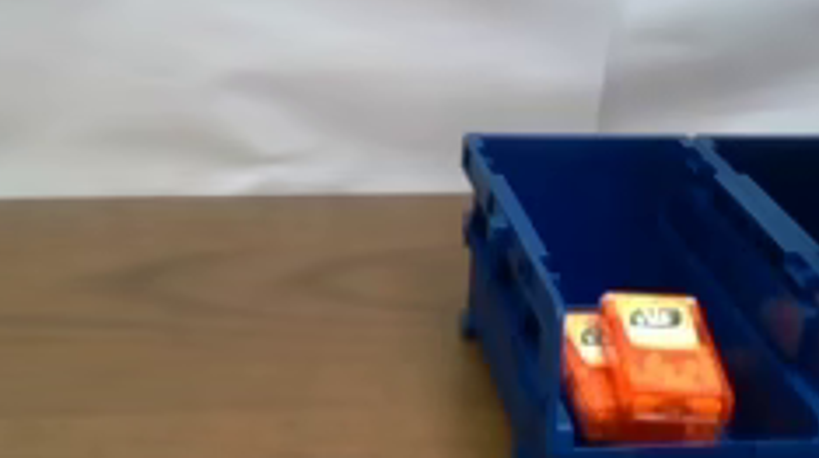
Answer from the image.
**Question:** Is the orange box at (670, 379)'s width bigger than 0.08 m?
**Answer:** no

